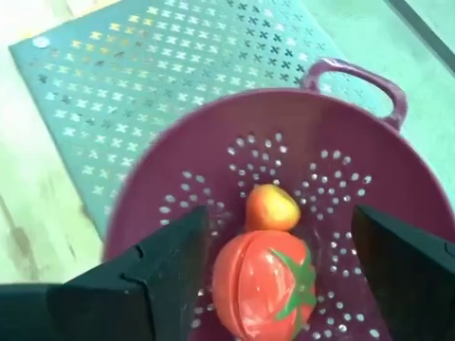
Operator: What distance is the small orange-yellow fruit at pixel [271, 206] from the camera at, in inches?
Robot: It's roughly 6.7 inches from the lens.
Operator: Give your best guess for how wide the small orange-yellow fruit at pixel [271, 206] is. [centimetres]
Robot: About 3.1 centimetres across.
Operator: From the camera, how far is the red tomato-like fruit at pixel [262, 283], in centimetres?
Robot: Depth: 14.7 centimetres.
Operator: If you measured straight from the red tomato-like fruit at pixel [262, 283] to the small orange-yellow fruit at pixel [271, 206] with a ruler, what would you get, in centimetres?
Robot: Best guess: 4.1 centimetres.
